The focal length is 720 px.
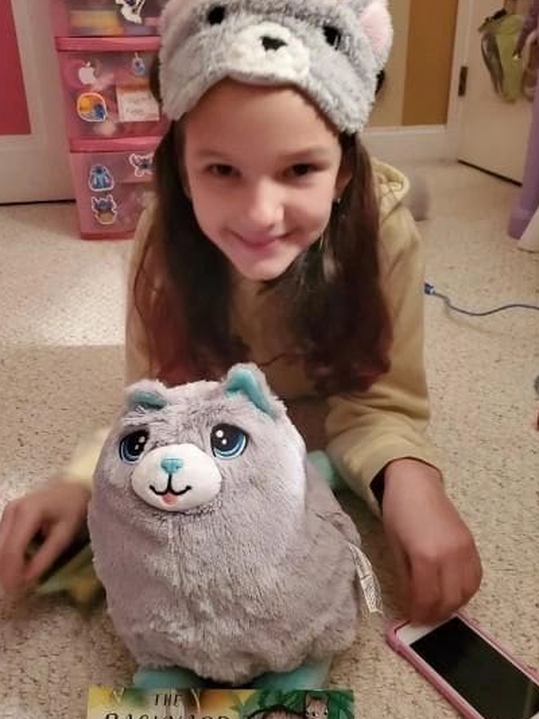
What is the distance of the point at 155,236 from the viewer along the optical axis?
70cm

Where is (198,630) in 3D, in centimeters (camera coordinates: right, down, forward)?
(-5, 18, 47)

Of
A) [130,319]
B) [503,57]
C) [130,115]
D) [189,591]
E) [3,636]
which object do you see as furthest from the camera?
[503,57]

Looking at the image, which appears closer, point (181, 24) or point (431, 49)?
point (181, 24)

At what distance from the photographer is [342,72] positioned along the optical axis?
0.53 metres

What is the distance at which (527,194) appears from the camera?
1.47 metres

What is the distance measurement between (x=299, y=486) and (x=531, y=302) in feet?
2.58

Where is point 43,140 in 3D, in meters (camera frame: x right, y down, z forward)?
(-0.55, -0.54, 1.76)

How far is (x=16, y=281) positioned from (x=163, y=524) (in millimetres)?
956

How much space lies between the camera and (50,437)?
0.82m

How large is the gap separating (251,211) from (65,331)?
2.12ft

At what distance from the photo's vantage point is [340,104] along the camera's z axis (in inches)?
20.9

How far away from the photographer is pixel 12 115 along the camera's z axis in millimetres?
1736

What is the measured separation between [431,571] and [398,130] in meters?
1.92

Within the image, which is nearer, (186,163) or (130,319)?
(186,163)

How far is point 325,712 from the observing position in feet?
1.57

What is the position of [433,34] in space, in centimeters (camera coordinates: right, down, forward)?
(48, -96, 212)

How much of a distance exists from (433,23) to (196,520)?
2.04 m

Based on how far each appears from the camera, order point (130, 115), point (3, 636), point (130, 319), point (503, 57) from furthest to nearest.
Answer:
point (503, 57)
point (130, 115)
point (130, 319)
point (3, 636)

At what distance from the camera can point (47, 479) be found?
74 cm

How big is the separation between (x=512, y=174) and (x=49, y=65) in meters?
1.22

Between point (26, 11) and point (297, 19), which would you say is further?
point (26, 11)

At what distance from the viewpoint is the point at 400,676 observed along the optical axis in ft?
1.74
